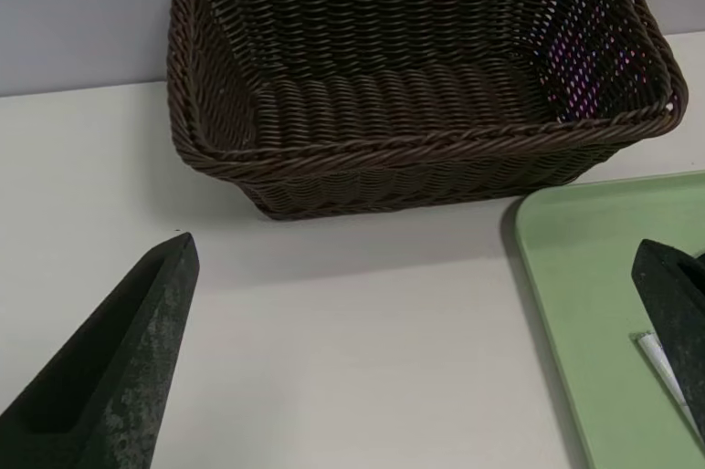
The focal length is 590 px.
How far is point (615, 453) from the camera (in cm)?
32.7
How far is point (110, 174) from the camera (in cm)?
44.0
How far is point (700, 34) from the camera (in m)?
0.522
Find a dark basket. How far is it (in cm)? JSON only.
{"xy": [407, 72], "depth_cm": 47.5}
